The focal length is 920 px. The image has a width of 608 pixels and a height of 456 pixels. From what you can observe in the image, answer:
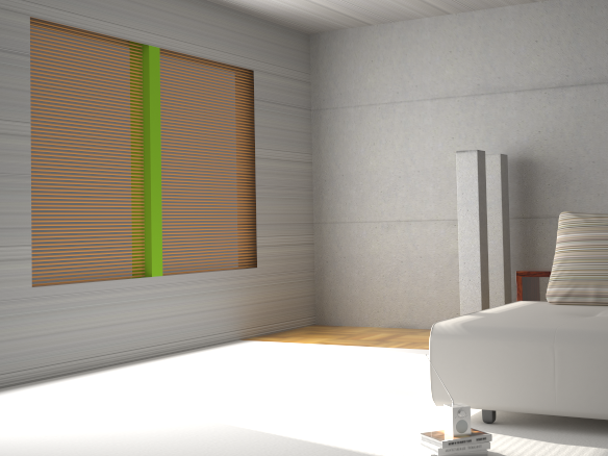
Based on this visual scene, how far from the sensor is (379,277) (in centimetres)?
952

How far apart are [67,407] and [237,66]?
4170 mm

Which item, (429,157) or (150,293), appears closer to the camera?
(150,293)

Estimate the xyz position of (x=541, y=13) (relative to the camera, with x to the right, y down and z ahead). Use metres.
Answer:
(2.26, -2.04, 8.57)

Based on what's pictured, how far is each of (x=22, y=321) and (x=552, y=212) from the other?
4803 millimetres

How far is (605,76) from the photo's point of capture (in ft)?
27.1

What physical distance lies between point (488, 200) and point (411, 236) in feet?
3.54

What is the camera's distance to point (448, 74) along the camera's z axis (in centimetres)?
908

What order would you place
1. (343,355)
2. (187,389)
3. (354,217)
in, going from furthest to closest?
(354,217)
(343,355)
(187,389)

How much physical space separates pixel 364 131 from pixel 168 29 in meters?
2.56

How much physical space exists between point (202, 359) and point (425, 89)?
3621 mm

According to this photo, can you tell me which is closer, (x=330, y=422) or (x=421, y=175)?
(x=330, y=422)

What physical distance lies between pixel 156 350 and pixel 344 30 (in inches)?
158

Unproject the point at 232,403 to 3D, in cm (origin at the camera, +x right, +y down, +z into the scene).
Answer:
(-42, 105, 561)

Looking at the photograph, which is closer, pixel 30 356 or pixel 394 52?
pixel 30 356

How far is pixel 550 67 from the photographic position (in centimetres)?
854

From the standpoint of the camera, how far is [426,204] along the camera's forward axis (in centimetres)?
923

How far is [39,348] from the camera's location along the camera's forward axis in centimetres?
667

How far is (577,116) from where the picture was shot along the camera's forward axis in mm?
8416

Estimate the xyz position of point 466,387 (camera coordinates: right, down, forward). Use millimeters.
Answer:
(848, 829, 4789)

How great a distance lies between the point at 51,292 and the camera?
678cm

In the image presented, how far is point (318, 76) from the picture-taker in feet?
32.4

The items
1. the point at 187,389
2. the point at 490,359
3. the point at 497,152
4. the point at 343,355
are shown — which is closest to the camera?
the point at 490,359
